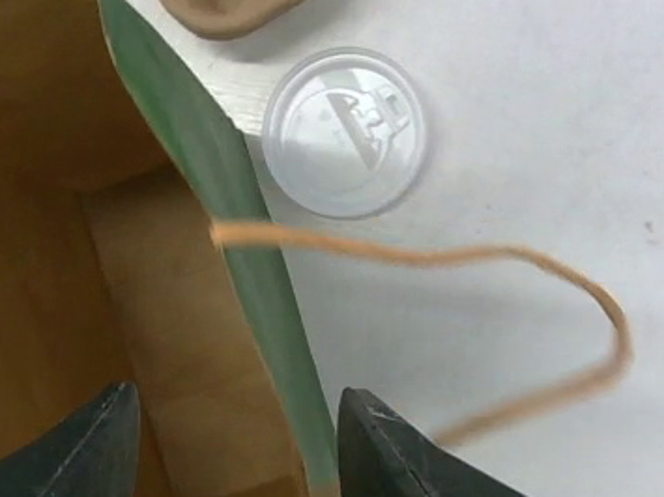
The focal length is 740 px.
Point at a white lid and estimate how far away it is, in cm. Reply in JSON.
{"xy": [346, 129], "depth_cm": 42.3}
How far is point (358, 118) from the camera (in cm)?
42.2
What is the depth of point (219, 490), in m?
0.46
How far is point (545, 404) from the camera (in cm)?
42.6
